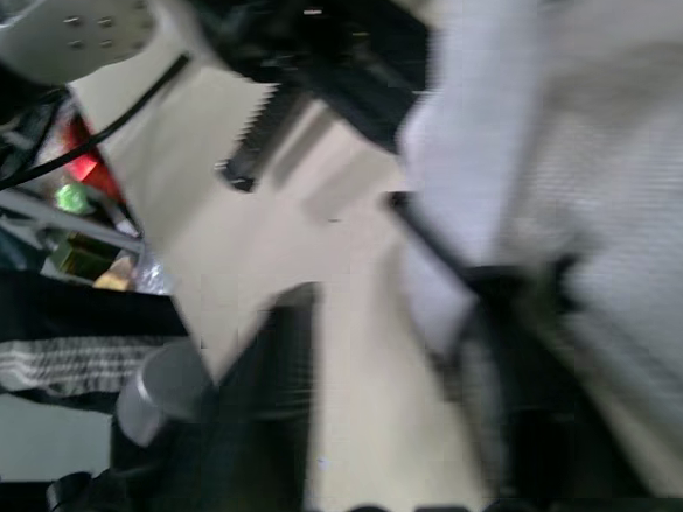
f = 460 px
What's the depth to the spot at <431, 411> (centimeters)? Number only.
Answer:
13.1
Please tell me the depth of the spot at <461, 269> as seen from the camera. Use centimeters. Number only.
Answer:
8.3
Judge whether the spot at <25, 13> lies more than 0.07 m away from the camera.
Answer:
Yes
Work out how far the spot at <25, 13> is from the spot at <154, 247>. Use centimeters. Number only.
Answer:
10.8
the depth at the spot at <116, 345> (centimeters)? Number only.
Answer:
57.3
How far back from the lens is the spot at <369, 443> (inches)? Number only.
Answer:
5.5
